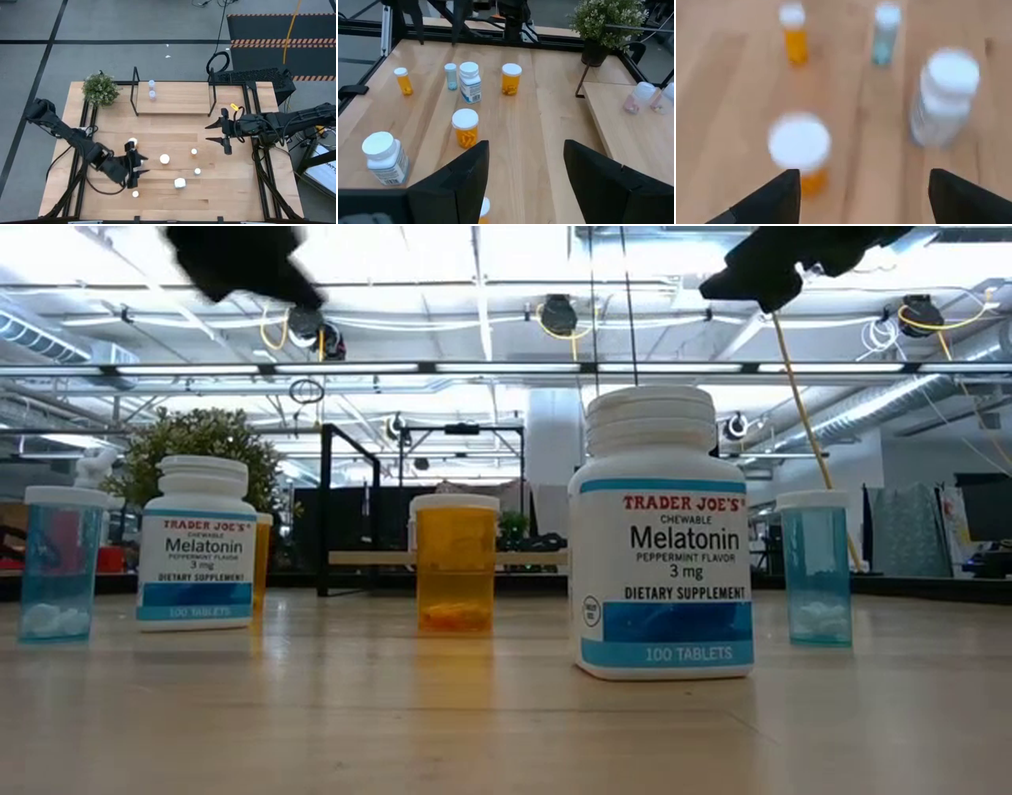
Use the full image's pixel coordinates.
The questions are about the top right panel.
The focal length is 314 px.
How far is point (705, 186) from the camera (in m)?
0.278
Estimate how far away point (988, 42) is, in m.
0.369
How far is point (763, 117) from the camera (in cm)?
31.6
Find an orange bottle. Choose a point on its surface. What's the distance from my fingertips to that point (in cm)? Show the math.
Where the fingertips would meet: at (863, 184), depth: about 11.0 cm
Orange bottle: at (801, 149), depth: about 22.3 cm
Ahead = object depth - fingertip depth = 22.3 - 11.0 = 11.3 cm
Right of the fingertips: about -3.4 cm
Down from the fingertips: about -0.5 cm
Straight-line distance = sqrt(ahead^2 + right^2 + down^2) = sqrt(11.3^2 + (-3.4)^2 + (-0.5)^2) = 11.8 cm
